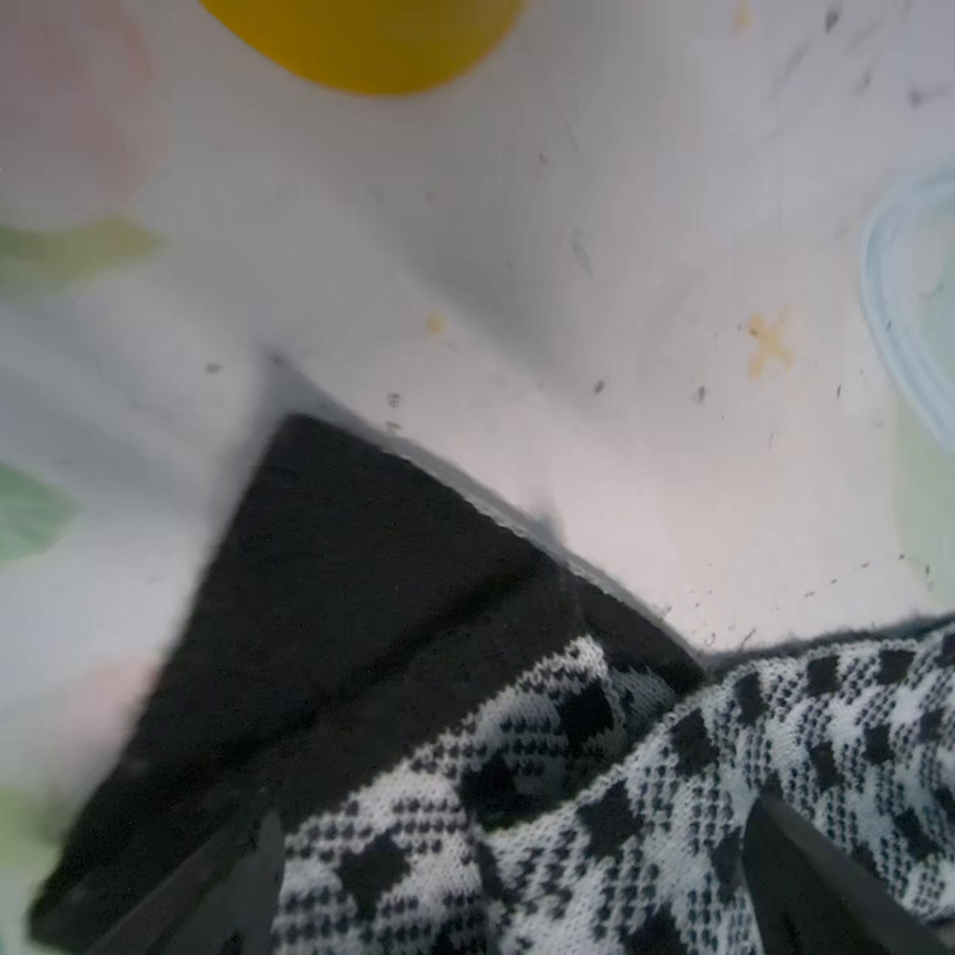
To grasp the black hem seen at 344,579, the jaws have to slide left.
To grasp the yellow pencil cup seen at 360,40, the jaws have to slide left.
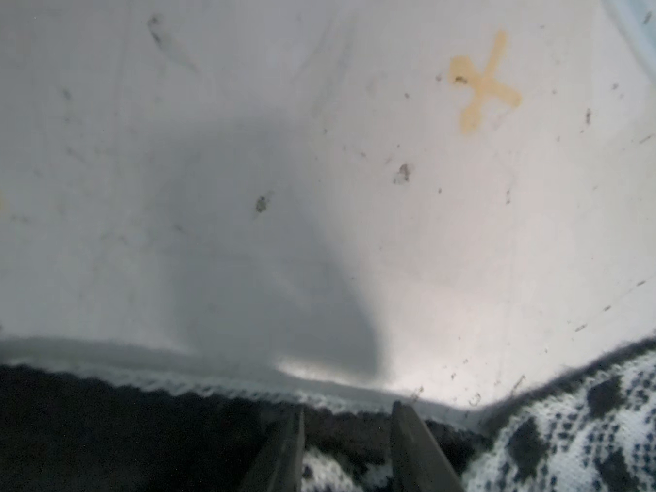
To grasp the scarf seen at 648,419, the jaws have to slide right.
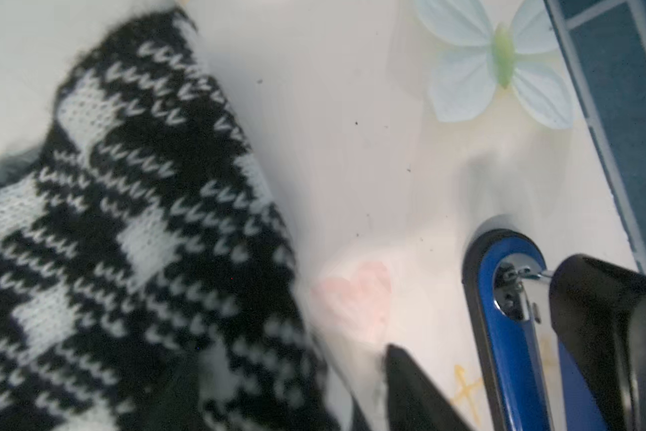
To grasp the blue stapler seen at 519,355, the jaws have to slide right.
